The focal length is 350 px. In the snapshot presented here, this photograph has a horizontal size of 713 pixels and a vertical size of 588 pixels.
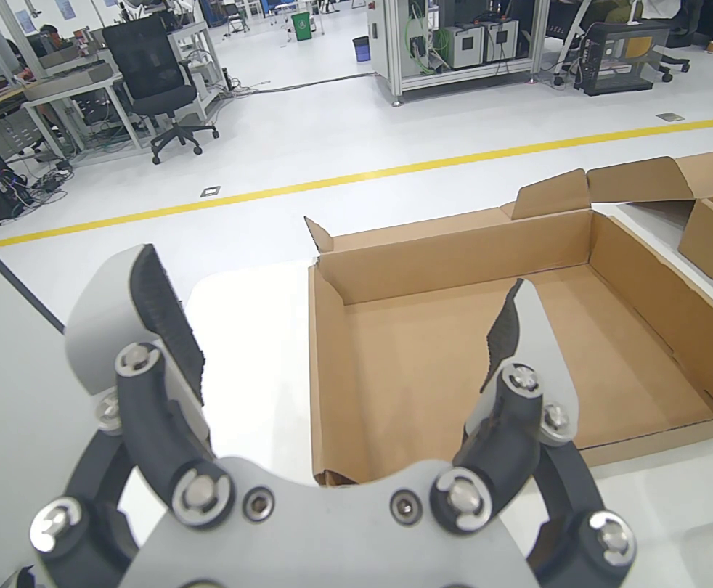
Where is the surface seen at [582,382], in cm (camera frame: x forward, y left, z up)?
(31.3, -19.5, -7.7)

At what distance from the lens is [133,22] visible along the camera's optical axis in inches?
93.77

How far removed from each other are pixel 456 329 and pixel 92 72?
3.82 metres

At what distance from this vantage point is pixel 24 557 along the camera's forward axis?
0.39 meters

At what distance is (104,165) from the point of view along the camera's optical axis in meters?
2.85

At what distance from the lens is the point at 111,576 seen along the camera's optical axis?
59 millimetres

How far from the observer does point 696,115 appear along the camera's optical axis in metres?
2.11

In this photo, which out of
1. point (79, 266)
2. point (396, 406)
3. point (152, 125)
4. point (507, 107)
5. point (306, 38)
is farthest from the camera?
point (306, 38)

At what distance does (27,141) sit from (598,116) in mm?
4861

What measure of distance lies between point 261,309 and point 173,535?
39.0 centimetres

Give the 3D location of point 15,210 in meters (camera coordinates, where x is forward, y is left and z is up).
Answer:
(2.351, 2.634, 0.632)

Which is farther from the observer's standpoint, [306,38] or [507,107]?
[306,38]

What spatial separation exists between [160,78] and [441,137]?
2.37 meters

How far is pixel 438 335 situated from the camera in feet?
1.21

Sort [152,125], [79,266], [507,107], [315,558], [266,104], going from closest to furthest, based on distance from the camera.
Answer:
[315,558] → [79,266] → [507,107] → [152,125] → [266,104]

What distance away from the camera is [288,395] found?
35.2 centimetres

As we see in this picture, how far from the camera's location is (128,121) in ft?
9.48

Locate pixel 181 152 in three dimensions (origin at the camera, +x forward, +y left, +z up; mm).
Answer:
(2832, 1537, 1234)

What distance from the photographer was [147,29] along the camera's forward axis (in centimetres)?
243.0

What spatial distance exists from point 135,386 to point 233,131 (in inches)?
138.88

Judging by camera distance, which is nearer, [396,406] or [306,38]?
[396,406]

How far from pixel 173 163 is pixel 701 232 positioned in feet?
10.40

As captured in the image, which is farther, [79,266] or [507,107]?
[507,107]
